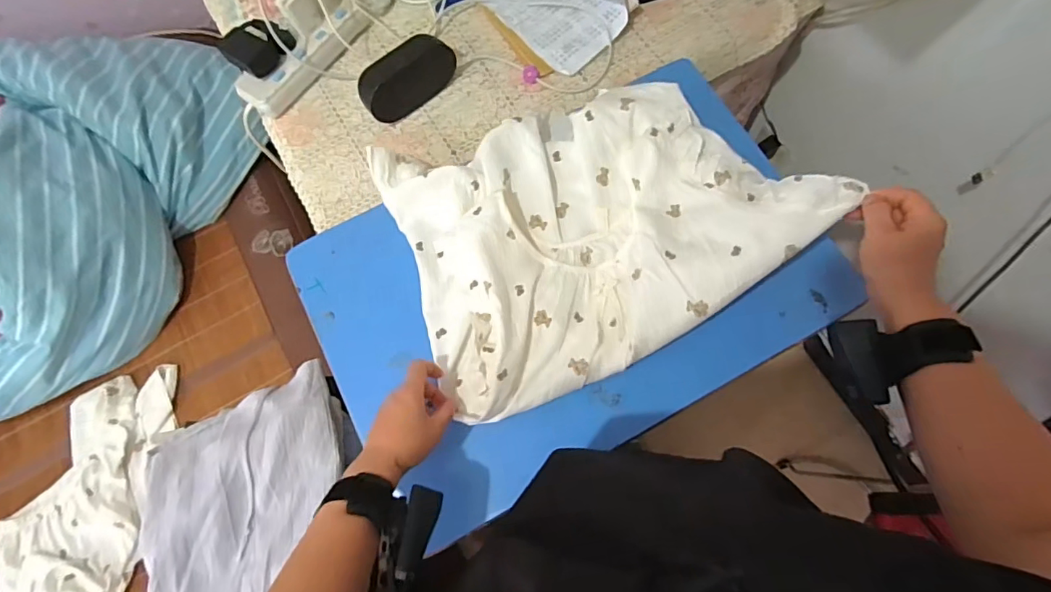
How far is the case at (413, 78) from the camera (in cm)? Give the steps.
Edge pixels: (365, 107), (449, 47)
Real size: about 14.0 cm
Size in pixels = sqrt((449 - 365)^2 + (107 - 47)^2) = 103 px
Focal length: about 500 px
Depth = focal length * real size / size in pixels = 500 * 14.0 / 103 = 68.0 cm
